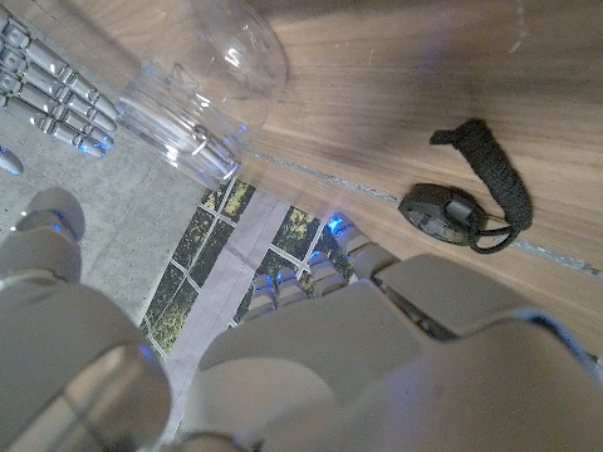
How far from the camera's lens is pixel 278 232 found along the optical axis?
0.699m

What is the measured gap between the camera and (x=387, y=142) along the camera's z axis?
201 mm

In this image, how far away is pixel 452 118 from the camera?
148mm

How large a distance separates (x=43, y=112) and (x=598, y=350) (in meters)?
0.663

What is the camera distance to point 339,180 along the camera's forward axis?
1.075ft

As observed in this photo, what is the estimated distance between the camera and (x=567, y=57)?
0.098 m

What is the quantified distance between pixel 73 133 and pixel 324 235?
45.8cm

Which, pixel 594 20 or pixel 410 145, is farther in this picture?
pixel 410 145

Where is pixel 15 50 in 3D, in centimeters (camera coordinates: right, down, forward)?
(-28.7, -16.2, 26.7)

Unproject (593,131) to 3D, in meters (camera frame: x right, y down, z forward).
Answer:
(0.109, -0.033, 0.115)

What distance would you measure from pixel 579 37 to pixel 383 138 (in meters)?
0.111

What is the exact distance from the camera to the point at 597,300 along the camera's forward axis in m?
0.232

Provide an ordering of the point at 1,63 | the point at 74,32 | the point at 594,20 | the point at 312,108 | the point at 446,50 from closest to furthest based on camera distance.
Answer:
the point at 594,20 → the point at 446,50 → the point at 312,108 → the point at 1,63 → the point at 74,32

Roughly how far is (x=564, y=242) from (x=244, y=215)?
2.258ft

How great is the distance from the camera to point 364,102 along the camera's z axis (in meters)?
0.176

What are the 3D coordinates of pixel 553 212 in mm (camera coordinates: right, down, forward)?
(141, -7, 168)

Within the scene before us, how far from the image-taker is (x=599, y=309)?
0.243 meters

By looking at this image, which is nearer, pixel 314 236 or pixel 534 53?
pixel 534 53

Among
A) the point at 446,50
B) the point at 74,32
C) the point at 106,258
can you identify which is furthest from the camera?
the point at 106,258

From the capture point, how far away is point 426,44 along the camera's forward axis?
0.394 feet

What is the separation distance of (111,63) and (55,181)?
36.2 centimetres

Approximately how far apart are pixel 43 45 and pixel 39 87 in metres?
0.038

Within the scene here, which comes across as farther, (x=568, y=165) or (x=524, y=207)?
(x=524, y=207)
